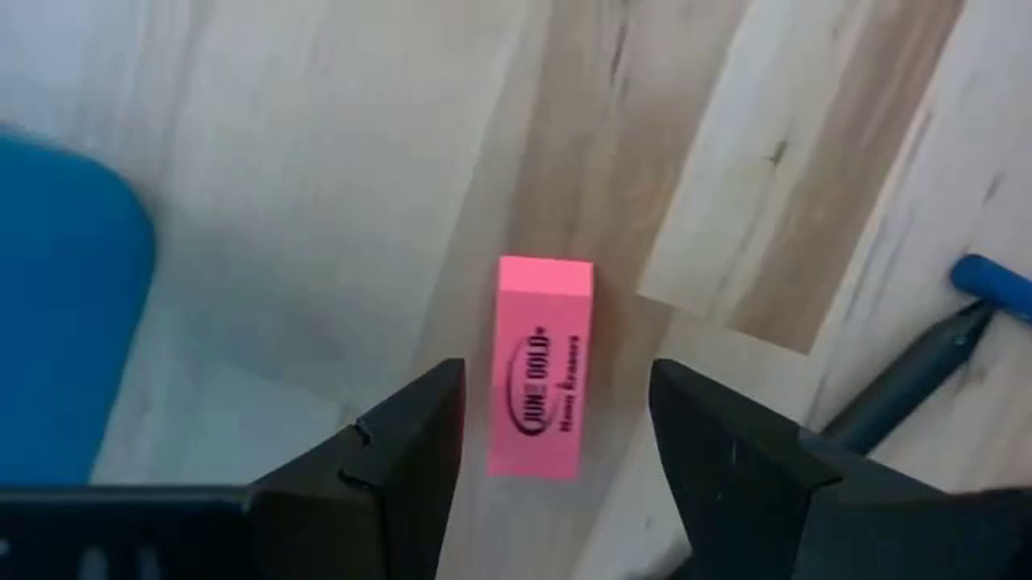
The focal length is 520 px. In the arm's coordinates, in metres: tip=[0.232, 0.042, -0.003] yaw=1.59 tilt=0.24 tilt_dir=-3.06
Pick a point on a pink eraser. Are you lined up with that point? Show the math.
Pink eraser: at (544, 369)
Going straight down, the gripper lands at: (566, 379)
Gap right in the image ~ -0.005 m
Gap up in the image ~ 0.002 m
Image right, in the arm's axes = (cos(yaw), sin(yaw)) = (cos(1.59), sin(1.59)) = (-0.019, 1.000)
Image up, in the arm's axes = (-sin(yaw), cos(yaw)) = (-1.000, -0.019)
Move = gap right * image right + gap up * image up = -0.005 * (-0.019, 1.000) + 0.002 * (-1.000, -0.019) = (-0.002, -0.005) m
Target = tip + move = (0.232, 0.042) + (-0.002, -0.005) = (0.230, 0.037) m
Distance to move = sqrt((-0.002)**2 + (-0.005)**2) = 0.005 m
Lined up (within 0.02 m)? 0.005 < 0.02, so yes
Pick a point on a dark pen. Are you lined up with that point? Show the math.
Dark pen: at (911, 374)
Going straight down, the gripper lands at: (566, 379)
Gap right in the image ~ 0.078 m
Gap up in the image ~ 0.000 m
Image right, in the arm's axes = (cos(yaw), sin(yaw)) = (cos(1.59), sin(1.59)) = (-0.019, 1.000)
Image up, in the arm's axes = (-sin(yaw), cos(yaw)) = (-1.000, -0.019)
Move = gap right * image right + gap up * image up = 0.078 * (-0.019, 1.000) + 0.000 * (-1.000, -0.019) = (-0.001, 0.078) m
Target = tip + move = (0.232, 0.042) + (-0.001, 0.078) = (0.231, 0.120) m
Distance to move = sqrt((-0.001)**2 + 0.078**2) = 0.078 m
Lined up (within 0.02 m)? 0.078 >= 0.02, so no
